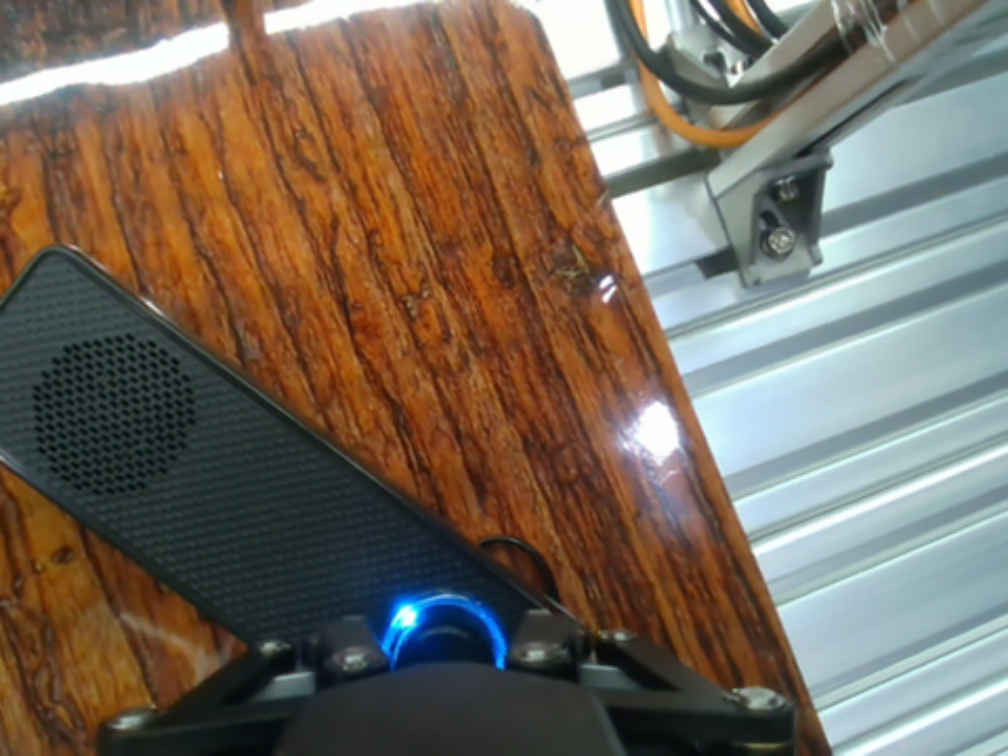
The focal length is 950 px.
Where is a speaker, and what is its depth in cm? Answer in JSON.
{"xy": [118, 418], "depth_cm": 26.2}
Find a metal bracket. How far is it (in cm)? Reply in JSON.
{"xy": [767, 206], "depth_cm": 34.6}
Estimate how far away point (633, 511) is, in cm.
34.0
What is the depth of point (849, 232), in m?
0.367
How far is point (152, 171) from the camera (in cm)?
33.1
